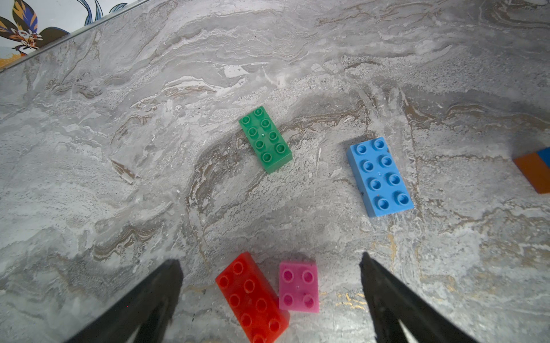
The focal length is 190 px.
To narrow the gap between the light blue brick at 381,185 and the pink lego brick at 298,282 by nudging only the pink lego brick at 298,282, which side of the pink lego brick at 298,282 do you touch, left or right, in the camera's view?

Left

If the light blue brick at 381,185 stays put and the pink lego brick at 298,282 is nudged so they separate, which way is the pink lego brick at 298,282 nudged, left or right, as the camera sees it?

Left

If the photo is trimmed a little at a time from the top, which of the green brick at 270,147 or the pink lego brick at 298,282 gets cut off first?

The green brick

